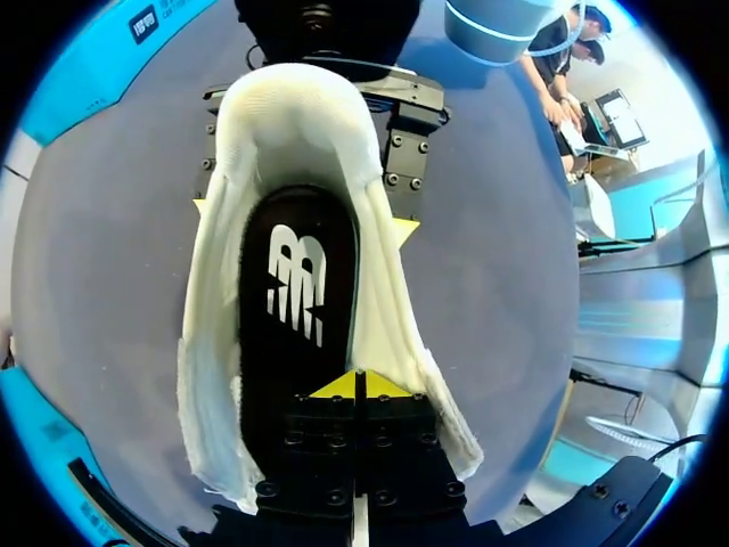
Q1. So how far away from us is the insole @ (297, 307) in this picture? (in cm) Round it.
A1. 12cm.

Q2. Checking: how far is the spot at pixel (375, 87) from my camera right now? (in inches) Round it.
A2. 3in.

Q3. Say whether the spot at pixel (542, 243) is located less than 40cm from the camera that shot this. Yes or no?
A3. Yes.

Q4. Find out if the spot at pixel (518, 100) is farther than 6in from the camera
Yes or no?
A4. Yes.

